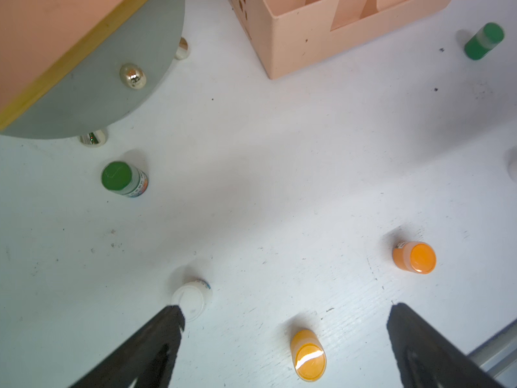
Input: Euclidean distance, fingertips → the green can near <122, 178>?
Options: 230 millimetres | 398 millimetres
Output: 230 millimetres
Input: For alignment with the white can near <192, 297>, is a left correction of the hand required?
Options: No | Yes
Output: Yes
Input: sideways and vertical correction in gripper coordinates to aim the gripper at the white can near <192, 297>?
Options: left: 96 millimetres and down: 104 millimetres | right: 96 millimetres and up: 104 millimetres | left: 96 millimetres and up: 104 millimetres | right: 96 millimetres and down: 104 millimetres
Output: left: 96 millimetres and down: 104 millimetres
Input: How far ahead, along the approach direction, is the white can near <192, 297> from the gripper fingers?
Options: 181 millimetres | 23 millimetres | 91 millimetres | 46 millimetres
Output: 91 millimetres
